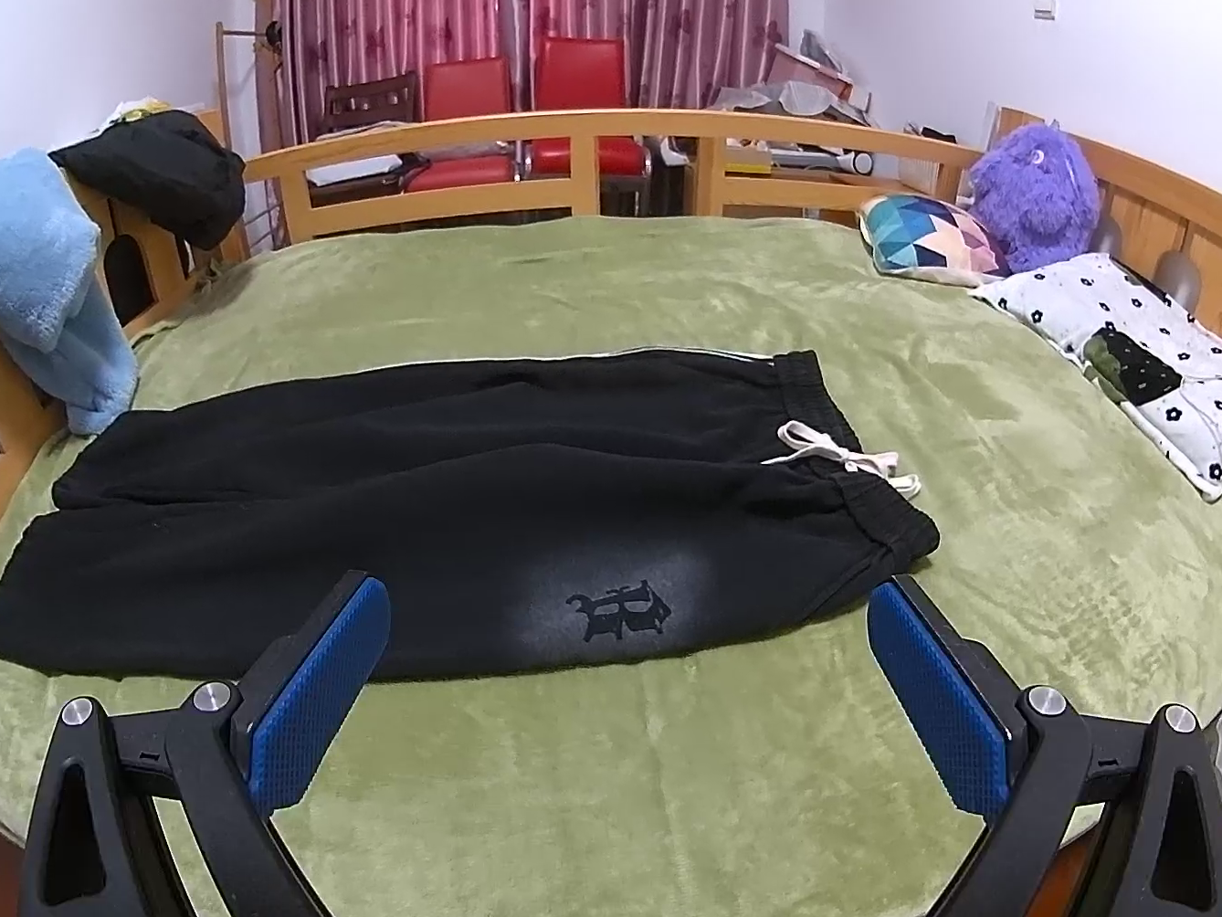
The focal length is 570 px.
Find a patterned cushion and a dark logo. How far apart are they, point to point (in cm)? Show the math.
Patterned cushion: pixel (930, 237), depth ≈ 99.8 cm
Dark logo: pixel (618, 608), depth ≈ 38.3 cm
Difference in the image plane ≈ 79.9 cm
Depth difference = 99.8 − 38.3 = 61.5 cm
Total distance = √(difference in the image plane² + depth difference²) = √(79.9² + 61.5²) = 100.8 cm
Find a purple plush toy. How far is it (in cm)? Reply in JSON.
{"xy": [1033, 195], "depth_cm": 94.8}
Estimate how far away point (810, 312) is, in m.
0.82
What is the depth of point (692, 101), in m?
2.26
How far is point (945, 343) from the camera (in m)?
0.77
